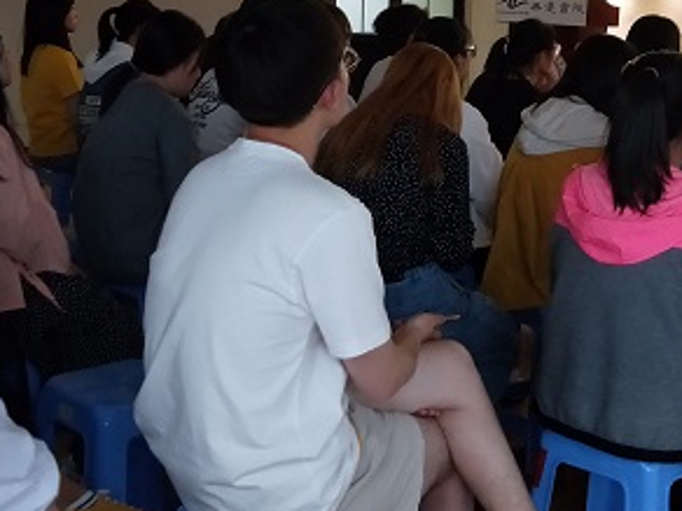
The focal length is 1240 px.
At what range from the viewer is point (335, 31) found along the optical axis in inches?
76.1

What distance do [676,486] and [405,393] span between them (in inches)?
37.6

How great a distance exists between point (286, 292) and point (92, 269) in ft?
5.69

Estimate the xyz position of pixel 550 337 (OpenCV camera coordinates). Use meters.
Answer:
(0.41, 0.16, 2.43)

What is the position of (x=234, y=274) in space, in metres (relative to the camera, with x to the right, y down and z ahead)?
(-0.15, 0.03, 1.81)

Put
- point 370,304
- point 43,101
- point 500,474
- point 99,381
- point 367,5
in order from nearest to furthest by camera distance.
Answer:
point 370,304 → point 500,474 → point 99,381 → point 43,101 → point 367,5

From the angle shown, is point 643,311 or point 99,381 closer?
point 643,311

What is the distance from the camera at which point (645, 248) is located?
2239mm

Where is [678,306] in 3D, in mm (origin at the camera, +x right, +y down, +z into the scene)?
(619, 94, 2259)

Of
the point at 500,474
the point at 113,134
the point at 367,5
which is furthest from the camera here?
the point at 367,5

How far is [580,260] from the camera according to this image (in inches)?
92.4

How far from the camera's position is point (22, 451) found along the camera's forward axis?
1666 millimetres

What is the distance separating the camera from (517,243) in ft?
10.3

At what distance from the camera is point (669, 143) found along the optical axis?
227 centimetres

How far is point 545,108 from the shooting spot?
10.1 ft

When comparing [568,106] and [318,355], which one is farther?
[568,106]

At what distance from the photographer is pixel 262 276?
1.80m

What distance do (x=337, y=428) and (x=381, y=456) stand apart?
0.47 feet

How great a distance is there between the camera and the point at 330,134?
270 centimetres

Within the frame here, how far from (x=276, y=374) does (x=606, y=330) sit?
2.47ft

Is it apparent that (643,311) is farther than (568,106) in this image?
No

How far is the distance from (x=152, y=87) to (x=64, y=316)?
74cm

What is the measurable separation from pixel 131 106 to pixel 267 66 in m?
1.47
